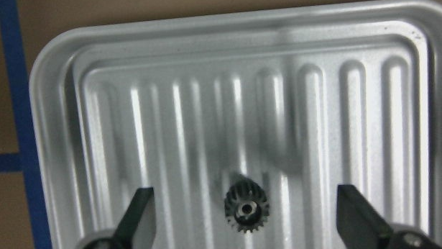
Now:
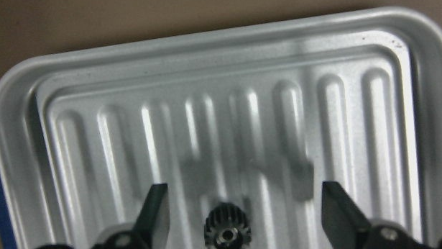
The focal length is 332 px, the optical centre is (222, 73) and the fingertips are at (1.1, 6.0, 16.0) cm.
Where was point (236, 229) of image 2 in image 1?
[255, 203]
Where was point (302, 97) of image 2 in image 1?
[325, 81]
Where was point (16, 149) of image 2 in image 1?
[52, 116]
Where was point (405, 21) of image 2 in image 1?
[426, 13]
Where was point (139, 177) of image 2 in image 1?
[165, 150]
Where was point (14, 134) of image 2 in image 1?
[50, 102]
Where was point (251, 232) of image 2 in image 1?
[269, 207]
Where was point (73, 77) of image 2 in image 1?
[110, 51]
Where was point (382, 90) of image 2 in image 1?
[400, 78]
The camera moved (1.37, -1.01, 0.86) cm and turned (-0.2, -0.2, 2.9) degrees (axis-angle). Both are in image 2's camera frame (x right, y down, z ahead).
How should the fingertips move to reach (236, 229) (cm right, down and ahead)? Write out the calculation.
In image 1: (255, 203)
Lens distortion: small
With the camera's turn undone = (255, 203) rotated by (0.2, 0.2, -2.9) degrees = (263, 200)
Parallax in y = 200 - 229 = -29 px
Pixels from centre = 200 - 73 = 127 px
Depth = (focal length * move down - pixels from centre * move ahead) / parallax = (332 * (-1.01) - 127 * 0.86) / (-29) = (-335.32 - 109.22) / (-29) = -444.54 / (-29) = 15.3 cm
Right of the camera = (x - centre x) * depth / focal length = (236 - 222) * 15.3 / 332 = 0.6 cm
Down from the camera = (y - centre y) * depth / focal length = (229 - 73) * 15.3 / 332 = 7.2 cm
Offset = (right, down, depth) - fingertips = (0.6, 7.2, 15.3) - (1.1, 6.0, 16.0) = (-0.5, 1.2, -0.7) cm
Between the fingers? maybe
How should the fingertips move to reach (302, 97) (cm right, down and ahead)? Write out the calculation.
In image 1: (325, 81)
Lens distortion: small
With the camera's turn undone = (325, 81) rotated by (0.2, 0.2, -2.9) degrees = (327, 75)
Parallax in x = 327 - 302 = 25 px
Pixels from centre = 327 - 222 = 105 px
Depth = (focal length * move right - pixels from centre * move ahead) / parallax = (332 * 1.37 - 105 * 0.86) / 25 = (454.84 - 90.3) / 25 = 364.54 / 25 = 14.6 cm
Right of the camera = (x - centre x) * depth / focal length = (302 - 222) * 14.6 / 332 = 3.5 cm
Down from the camera = (y - centre y) * depth / focal length = (97 - 73) * 14.6 / 332 = 1.1 cm
Offset = (right, down, depth) - fingertips = (3.5, 1.1, 14.6) - (1.1, 6.0, 16.0) = (2.4, -4.9, -1.4) cm
Between the fingers? no
